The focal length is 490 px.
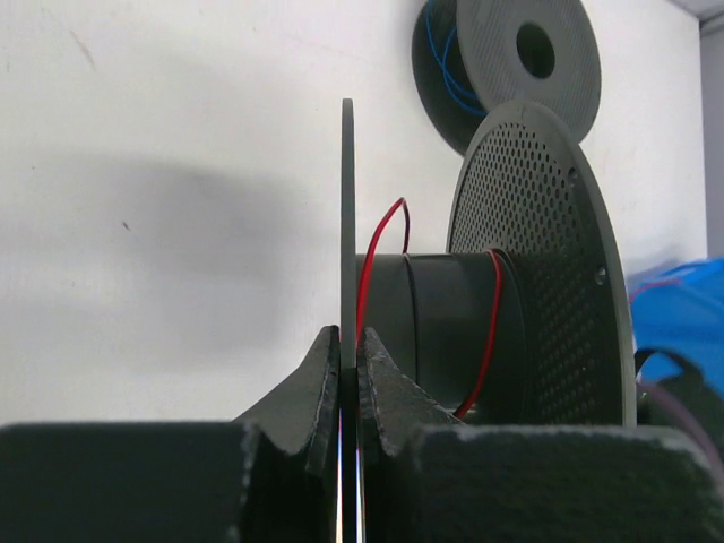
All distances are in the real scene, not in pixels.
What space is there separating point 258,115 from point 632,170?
0.51 metres

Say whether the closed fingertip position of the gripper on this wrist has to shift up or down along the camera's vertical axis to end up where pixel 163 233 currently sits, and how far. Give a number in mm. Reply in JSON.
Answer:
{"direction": "up", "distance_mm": 47}

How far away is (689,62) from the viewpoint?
0.75 meters

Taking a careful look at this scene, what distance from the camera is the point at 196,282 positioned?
1.162ft

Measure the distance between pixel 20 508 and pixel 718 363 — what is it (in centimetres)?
67.6

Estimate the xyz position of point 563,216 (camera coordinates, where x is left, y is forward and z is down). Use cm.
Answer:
(-6.2, 15.1, -1.7)

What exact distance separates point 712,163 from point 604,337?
2.681 feet

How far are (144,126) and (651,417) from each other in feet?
1.27

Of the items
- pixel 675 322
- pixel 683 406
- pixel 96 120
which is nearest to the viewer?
pixel 683 406

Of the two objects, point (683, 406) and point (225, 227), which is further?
point (225, 227)

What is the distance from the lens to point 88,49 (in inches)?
12.90

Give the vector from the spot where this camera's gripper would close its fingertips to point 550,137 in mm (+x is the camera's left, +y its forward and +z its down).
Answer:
(-63, 9, -63)

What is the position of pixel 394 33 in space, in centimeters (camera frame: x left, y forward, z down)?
(-3.0, 46.0, -22.3)

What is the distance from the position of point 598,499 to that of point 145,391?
35.0 cm

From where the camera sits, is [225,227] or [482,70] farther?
[482,70]

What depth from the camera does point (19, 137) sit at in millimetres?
305

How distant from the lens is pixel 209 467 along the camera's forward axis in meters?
0.03

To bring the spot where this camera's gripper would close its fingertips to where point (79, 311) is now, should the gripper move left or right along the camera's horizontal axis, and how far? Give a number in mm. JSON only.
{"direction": "left", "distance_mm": 181}

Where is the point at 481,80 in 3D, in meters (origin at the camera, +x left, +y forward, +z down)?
(-0.102, 0.421, -0.163)

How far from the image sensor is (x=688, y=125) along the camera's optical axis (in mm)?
735

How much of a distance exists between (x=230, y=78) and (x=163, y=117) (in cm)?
6.2

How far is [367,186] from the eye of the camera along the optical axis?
43.5 centimetres

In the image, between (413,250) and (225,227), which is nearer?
(225,227)

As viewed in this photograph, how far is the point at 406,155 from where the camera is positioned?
1.506 ft

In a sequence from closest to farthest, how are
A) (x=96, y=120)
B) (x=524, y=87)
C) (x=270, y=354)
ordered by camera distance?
(x=96, y=120) → (x=270, y=354) → (x=524, y=87)

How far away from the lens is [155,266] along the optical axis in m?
0.34

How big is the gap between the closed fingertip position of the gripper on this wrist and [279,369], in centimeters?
24.8
